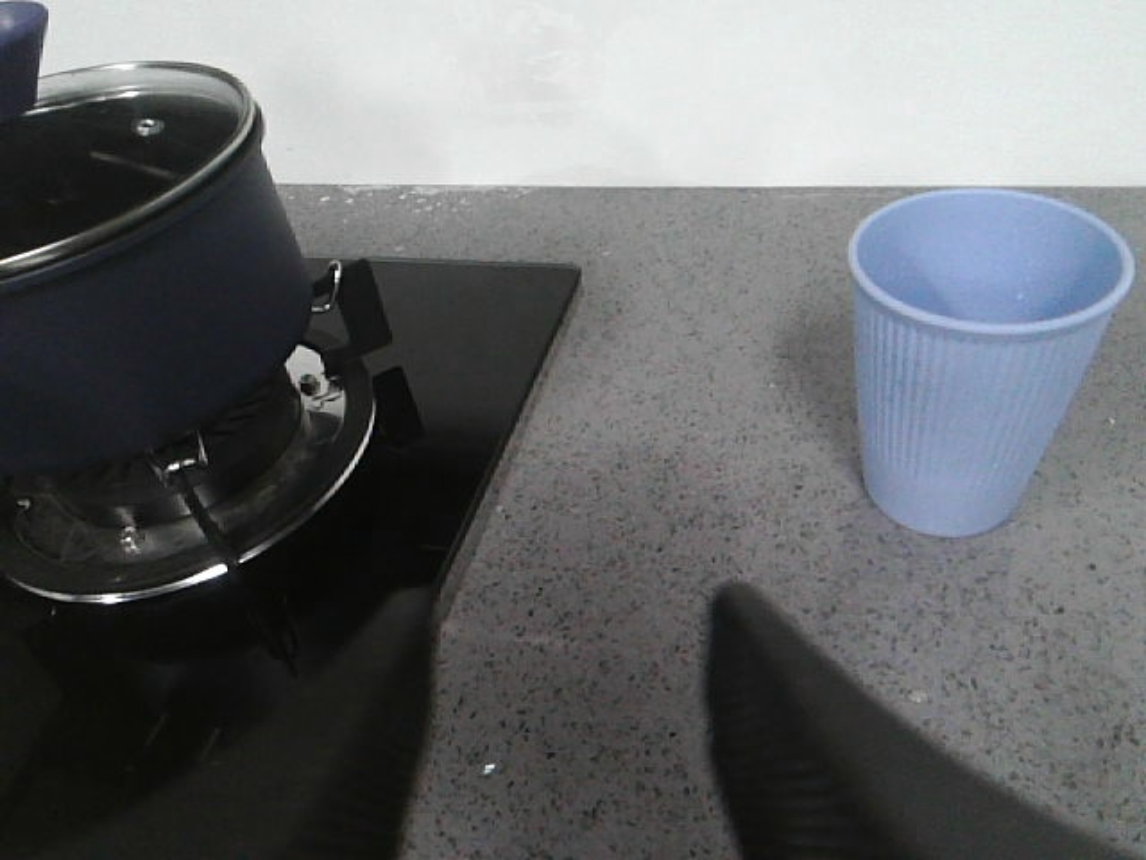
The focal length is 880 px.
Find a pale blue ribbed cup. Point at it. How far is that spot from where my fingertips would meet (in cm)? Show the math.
Where the fingertips would meet: at (590, 651), depth ≈ 11.7 cm
Pale blue ribbed cup: at (985, 359), depth ≈ 25.7 cm
Ahead = object depth − fingertip depth = 25.7 − 11.7 = 14.0 cm
Right of the fingertips ≈ 11.8 cm
Down from the fingertips ≈ -4.6 cm
Total distance = √(ahead² + right² + down²) = √(14.0² + 11.8² + (-4.6)²) = 18.9 cm
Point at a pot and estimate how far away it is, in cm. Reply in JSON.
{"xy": [124, 341], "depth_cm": 29.0}
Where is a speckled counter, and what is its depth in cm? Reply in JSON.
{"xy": [718, 359], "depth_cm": 42.8}
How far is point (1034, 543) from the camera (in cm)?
32.3
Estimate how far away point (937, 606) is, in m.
0.308
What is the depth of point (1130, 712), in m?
0.272
